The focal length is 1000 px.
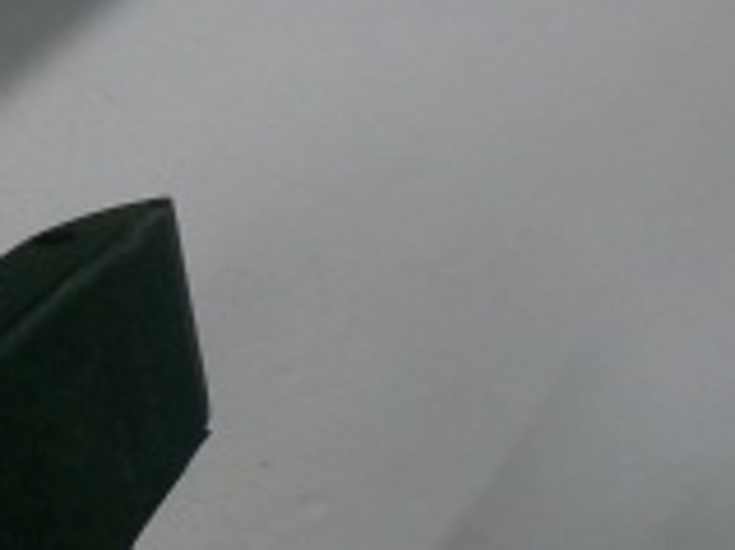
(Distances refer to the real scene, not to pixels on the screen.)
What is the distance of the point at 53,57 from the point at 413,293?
0.094 metres

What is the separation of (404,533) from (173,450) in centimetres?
4.8

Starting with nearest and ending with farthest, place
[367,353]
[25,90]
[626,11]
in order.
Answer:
[367,353], [626,11], [25,90]

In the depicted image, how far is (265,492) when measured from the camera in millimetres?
149

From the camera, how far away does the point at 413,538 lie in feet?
0.456

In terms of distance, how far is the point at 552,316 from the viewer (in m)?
0.151

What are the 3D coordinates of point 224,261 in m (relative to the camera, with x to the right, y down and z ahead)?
(-0.022, -0.002, 0.173)

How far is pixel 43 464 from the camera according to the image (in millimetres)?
82

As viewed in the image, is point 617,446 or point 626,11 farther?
point 626,11

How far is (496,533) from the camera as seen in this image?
13.6 centimetres

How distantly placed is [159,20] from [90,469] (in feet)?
0.454

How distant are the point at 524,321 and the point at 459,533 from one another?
0.034 m

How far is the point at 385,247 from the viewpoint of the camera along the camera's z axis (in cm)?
16.6

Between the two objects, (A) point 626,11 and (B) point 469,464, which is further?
(A) point 626,11

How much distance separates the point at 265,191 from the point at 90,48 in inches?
2.18

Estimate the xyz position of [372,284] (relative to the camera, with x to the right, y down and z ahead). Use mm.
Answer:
(2, 2, 163)

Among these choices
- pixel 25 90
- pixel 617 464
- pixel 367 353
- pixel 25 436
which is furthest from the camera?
pixel 25 90

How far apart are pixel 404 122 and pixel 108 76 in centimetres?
6.1

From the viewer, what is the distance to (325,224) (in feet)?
0.564

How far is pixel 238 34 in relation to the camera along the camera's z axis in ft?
0.659

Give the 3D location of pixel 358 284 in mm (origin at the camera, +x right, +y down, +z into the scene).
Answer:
(-1, 2, 164)

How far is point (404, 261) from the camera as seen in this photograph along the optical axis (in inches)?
6.44
